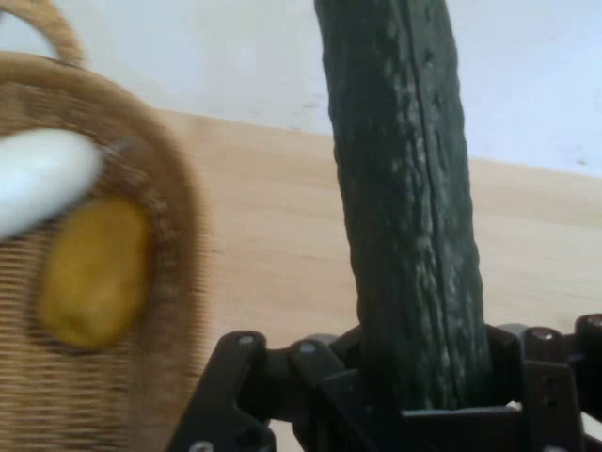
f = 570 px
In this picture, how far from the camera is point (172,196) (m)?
It's 0.359 m away.
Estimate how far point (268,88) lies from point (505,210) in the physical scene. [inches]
That's roughly 8.4 in.
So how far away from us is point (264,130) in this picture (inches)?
Somewhere near 17.5 in.
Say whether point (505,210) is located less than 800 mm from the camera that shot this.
Yes
